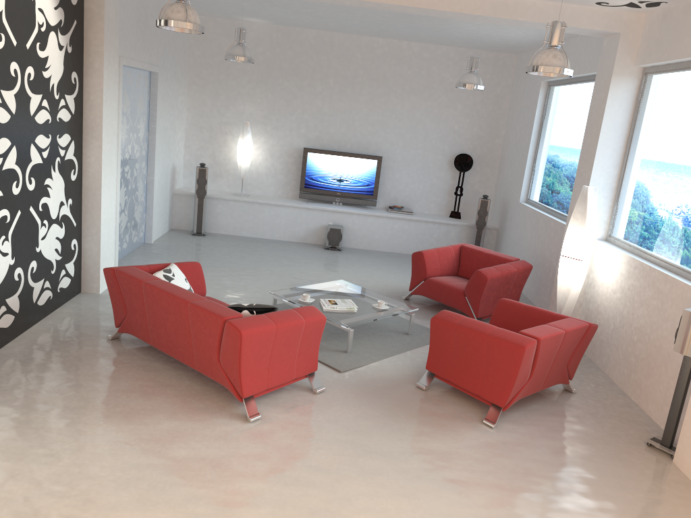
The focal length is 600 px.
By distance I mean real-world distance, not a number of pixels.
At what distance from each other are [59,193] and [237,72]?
5.14 meters

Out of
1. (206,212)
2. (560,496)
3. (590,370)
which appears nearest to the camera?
(560,496)

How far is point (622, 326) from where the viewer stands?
5731 millimetres

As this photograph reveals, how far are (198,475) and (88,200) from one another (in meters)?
3.77

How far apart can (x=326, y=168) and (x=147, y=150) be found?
119 inches

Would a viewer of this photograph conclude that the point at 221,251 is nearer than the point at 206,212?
Yes

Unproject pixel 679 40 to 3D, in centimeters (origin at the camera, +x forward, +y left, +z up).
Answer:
(528, -295, 193)

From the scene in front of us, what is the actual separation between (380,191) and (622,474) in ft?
23.4

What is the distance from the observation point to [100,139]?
6151 mm

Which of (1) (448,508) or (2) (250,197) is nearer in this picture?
(1) (448,508)

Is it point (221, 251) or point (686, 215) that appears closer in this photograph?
point (686, 215)

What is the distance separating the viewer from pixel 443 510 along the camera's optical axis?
3.55m

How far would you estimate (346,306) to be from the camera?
605cm

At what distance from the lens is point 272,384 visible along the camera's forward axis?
14.8ft

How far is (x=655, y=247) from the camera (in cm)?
554

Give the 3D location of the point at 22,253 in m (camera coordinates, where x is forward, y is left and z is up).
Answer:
(5.16, 2.79, 0.04)

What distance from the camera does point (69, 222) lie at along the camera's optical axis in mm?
6033

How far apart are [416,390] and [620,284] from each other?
2.39m

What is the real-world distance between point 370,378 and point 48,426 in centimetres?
252

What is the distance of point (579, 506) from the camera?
3.75 metres

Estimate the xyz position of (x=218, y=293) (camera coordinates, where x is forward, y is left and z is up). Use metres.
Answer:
(7.04, 1.49, -0.40)

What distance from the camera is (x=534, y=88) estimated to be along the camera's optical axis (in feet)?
29.7

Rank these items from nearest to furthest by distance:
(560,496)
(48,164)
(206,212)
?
1. (560,496)
2. (48,164)
3. (206,212)
